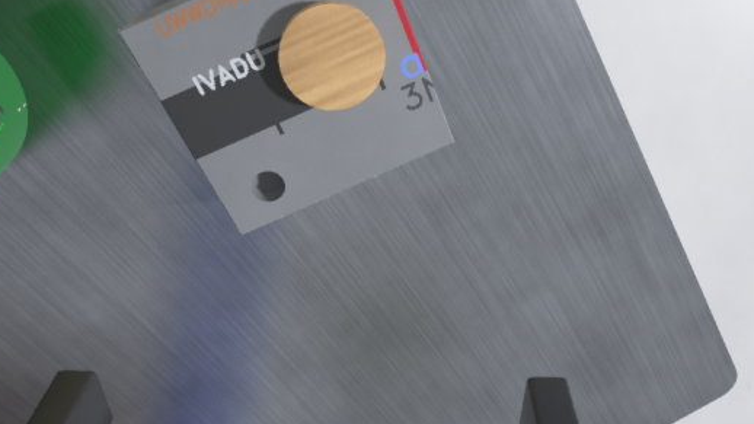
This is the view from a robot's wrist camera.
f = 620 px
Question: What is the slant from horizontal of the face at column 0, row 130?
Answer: About 87°.

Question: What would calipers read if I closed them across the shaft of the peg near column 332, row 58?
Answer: About 3.2 cm.

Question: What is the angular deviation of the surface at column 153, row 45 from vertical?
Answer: About 90°.

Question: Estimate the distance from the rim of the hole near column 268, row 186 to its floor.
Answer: About 0.9 cm.

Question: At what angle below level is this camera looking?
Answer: About 63°.

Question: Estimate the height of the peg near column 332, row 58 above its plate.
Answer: About 0.6 cm.

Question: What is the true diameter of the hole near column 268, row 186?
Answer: About 1.1 cm.

